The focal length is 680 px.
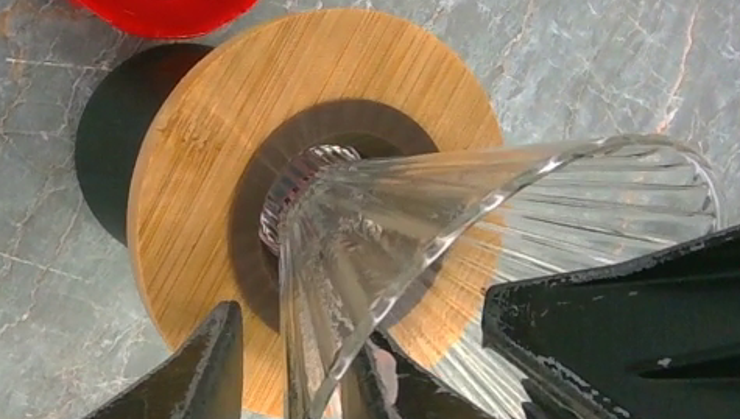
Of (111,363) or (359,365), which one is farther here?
(111,363)

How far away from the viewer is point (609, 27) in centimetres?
39.4

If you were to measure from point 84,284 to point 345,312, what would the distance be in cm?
18.4

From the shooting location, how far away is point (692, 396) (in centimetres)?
11.8

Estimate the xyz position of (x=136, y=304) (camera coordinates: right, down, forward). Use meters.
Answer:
(-0.102, 0.041, 0.283)

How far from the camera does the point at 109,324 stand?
0.279 metres

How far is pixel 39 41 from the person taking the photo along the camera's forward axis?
0.807 feet

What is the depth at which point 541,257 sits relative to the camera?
17.3cm

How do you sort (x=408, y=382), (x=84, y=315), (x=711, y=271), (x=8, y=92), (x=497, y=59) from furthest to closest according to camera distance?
(x=497, y=59) > (x=84, y=315) > (x=8, y=92) > (x=711, y=271) > (x=408, y=382)

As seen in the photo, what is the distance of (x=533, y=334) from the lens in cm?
13.9

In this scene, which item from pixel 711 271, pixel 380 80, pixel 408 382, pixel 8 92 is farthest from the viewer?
pixel 8 92

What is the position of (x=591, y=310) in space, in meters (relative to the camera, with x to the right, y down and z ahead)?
(0.043, 0.020, 0.137)

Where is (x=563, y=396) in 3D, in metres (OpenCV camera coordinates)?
(0.035, 0.035, 0.128)

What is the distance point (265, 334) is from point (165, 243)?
32 millimetres

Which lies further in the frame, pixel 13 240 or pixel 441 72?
pixel 13 240

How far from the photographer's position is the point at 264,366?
0.154 m

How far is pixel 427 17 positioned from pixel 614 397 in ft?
0.801

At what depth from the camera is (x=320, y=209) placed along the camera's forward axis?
0.150m

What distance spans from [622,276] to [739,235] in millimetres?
22

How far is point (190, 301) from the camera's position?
0.471ft

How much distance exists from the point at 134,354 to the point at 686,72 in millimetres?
361

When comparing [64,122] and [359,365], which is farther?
[64,122]

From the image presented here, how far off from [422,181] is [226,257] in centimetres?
4.6
